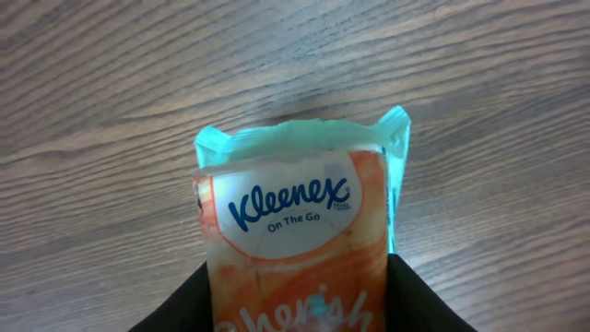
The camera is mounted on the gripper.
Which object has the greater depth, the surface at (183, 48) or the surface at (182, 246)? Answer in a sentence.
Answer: The farther one is the surface at (182, 246).
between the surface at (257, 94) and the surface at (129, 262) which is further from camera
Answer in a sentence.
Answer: The farther one is the surface at (129, 262).
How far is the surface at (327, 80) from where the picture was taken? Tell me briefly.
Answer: Somewhere near 7.9 inches.
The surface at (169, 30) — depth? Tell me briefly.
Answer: About 7.8 inches from the camera.
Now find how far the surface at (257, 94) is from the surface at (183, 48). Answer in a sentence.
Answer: I'd say 2.3 inches.
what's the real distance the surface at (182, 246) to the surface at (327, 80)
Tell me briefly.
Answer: Approximately 6.5 inches.
